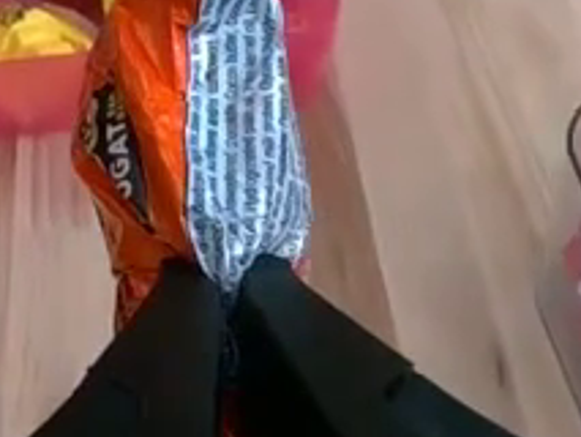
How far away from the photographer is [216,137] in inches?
4.22

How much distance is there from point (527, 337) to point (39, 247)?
22.7cm

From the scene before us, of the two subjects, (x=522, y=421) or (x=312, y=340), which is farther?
(x=522, y=421)

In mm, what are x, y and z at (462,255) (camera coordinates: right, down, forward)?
(77, 16, 428)

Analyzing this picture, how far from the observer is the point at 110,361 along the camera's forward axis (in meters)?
0.076

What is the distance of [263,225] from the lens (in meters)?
0.105

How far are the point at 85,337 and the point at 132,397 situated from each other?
0.346 m

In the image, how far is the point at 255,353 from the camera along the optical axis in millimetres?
89

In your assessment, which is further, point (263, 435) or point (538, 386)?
point (538, 386)

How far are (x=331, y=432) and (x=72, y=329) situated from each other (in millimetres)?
354

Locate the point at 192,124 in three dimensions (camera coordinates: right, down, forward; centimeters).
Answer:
(-1.2, -1.1, 10.7)

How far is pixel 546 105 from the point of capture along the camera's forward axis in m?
0.473

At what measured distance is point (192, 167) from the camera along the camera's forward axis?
0.105m

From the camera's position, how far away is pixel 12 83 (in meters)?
0.418

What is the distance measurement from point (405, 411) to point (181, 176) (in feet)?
0.145

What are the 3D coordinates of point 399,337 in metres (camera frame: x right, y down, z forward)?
(0.046, 0.051, 0.406)

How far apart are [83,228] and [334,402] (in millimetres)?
375

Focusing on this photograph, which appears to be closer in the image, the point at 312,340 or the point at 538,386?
the point at 312,340

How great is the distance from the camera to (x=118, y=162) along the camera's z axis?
0.111 m

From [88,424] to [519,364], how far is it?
1.172 ft

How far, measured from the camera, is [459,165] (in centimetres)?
45.4
